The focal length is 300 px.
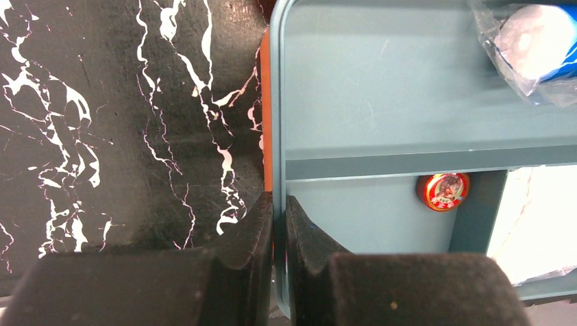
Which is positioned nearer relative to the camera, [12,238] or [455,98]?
[455,98]

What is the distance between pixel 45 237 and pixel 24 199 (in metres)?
0.037

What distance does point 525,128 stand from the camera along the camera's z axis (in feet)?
0.560

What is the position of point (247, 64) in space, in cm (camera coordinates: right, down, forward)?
(-3.1, -7.4, 22.3)

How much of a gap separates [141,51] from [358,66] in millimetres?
156

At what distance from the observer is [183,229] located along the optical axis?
0.848 feet

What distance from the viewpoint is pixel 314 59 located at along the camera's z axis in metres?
0.147

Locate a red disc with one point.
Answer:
(443, 191)

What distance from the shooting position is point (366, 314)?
0.029 metres

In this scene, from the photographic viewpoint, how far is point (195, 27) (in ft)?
0.687

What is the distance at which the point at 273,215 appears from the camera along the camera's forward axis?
115mm

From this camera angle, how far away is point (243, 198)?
258mm

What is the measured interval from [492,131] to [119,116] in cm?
24.9

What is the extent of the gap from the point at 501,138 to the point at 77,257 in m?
0.202

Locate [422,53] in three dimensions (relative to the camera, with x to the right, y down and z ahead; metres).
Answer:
(0.067, -0.055, 0.149)

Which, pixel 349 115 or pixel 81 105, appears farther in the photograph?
pixel 81 105

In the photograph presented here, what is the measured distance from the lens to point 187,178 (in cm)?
24.4

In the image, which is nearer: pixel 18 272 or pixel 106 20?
pixel 106 20
